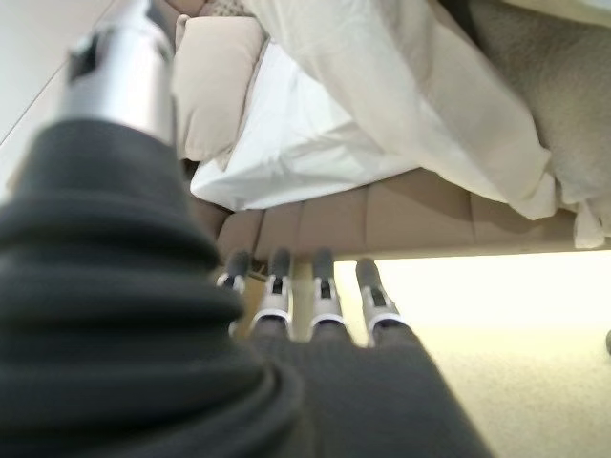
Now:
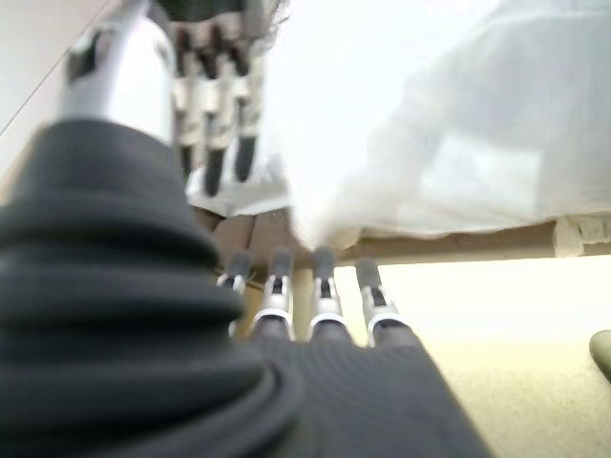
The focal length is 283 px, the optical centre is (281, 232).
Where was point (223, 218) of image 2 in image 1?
[232, 213]
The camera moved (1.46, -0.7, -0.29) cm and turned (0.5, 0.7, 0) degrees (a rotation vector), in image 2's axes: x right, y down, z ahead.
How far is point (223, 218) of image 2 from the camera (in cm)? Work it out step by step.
Match in image 1: (232, 213)
Lens distortion: small
Without the rotation = (232, 213) rotated by (-0.5, -0.7, 0) degrees = (228, 215)
Shift in x = 228 − 223 = 5 px, too small to triangulate
Depth ≈ 99.5 cm
